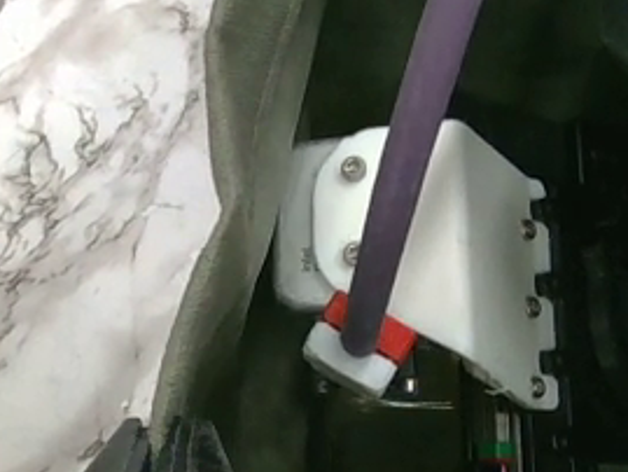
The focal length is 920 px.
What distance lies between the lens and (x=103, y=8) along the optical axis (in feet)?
1.647

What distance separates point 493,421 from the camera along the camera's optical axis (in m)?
0.232

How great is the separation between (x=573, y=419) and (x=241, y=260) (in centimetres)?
11.8

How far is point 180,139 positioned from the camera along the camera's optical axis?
1.540 ft

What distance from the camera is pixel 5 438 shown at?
399mm

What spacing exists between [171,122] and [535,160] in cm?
24.6

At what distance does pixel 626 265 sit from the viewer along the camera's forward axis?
232mm

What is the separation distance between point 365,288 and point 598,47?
0.369ft

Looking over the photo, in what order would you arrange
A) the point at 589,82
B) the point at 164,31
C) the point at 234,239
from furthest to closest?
1. the point at 164,31
2. the point at 589,82
3. the point at 234,239

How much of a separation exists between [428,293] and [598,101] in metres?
0.100

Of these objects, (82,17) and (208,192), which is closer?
(208,192)

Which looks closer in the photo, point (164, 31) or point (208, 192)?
point (208, 192)

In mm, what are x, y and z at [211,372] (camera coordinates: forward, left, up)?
(152, 17, -23)

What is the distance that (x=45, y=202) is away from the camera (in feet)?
1.479

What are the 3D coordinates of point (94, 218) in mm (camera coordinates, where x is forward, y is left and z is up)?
(448, 109, 9)

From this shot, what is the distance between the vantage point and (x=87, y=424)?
404mm

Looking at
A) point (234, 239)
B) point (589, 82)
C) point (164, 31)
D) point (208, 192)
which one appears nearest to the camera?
point (234, 239)

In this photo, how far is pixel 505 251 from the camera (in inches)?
8.62

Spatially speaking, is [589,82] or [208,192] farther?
[208,192]

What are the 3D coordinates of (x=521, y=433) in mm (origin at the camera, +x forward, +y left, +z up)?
(233, -52, -50)

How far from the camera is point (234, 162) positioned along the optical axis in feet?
0.521

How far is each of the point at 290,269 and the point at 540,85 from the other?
0.103 m

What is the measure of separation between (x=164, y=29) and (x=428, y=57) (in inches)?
14.60
